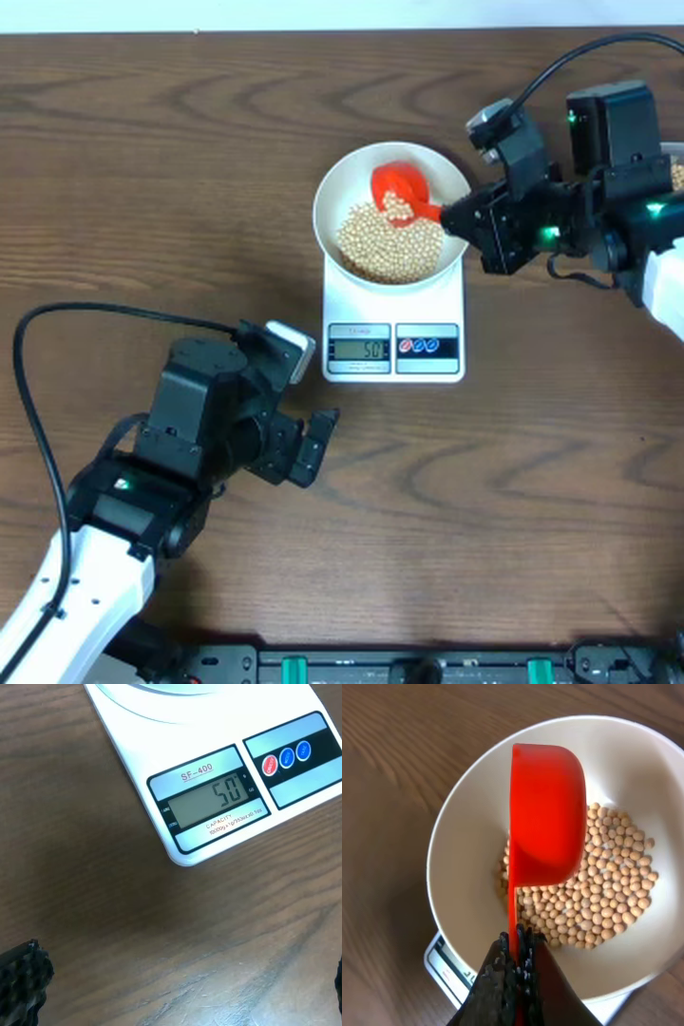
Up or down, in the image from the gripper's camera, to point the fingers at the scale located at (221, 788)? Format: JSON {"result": "up"}
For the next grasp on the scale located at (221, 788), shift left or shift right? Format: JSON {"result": "right"}
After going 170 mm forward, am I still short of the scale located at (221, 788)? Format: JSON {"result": false}
